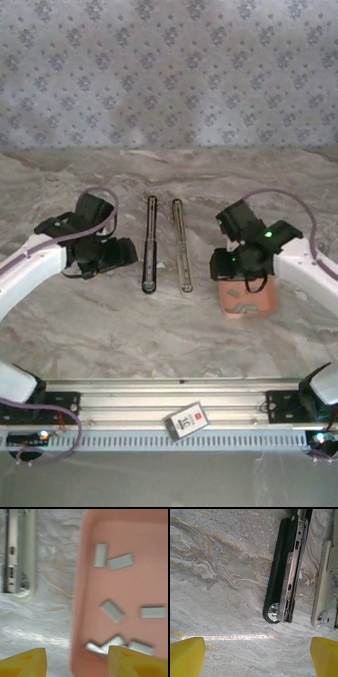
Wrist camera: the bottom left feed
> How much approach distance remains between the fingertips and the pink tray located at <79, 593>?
10.7 centimetres
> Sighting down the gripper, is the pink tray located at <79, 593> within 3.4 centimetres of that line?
Yep
